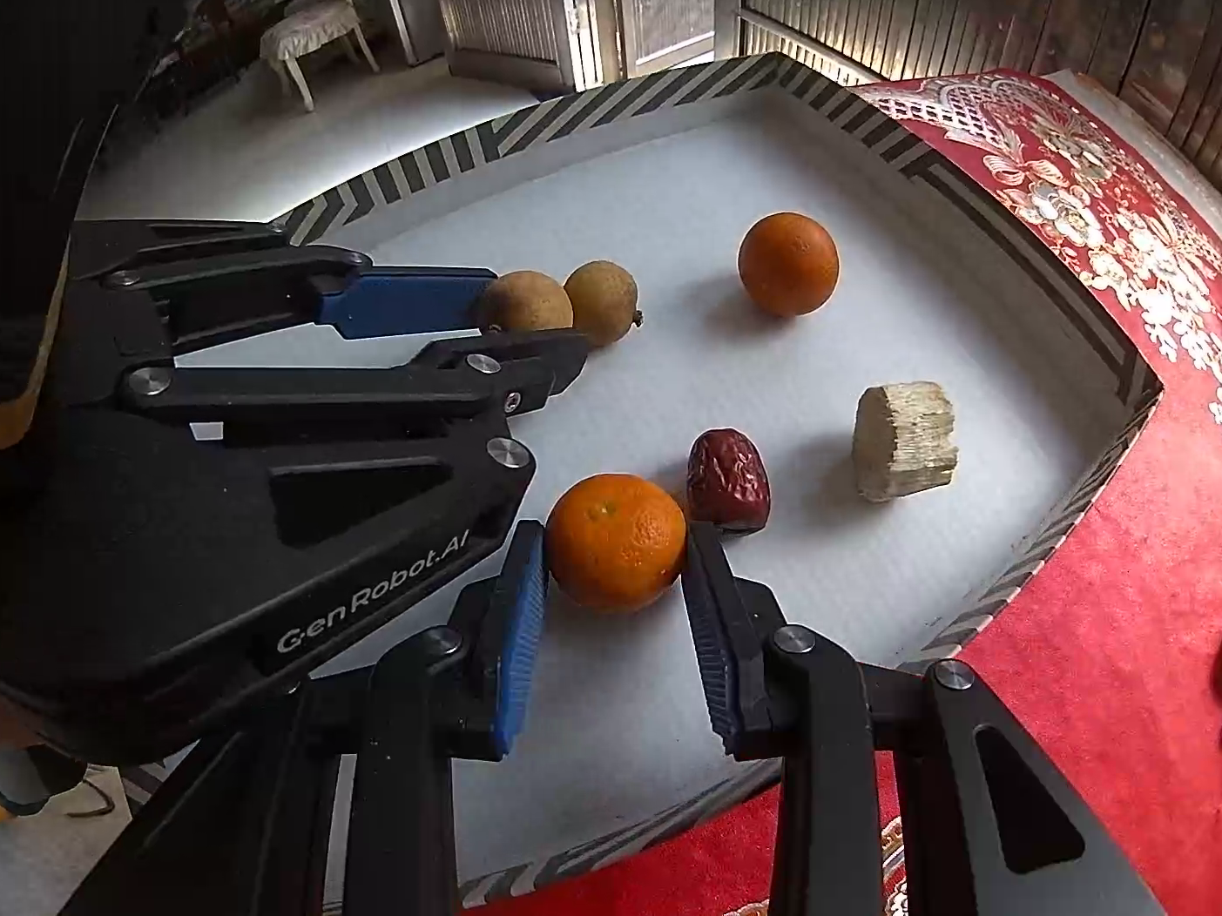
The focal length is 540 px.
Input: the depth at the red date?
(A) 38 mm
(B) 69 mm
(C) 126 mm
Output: C
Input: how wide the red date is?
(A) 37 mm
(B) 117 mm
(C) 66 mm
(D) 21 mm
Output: D
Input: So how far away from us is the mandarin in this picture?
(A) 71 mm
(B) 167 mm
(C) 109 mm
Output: C
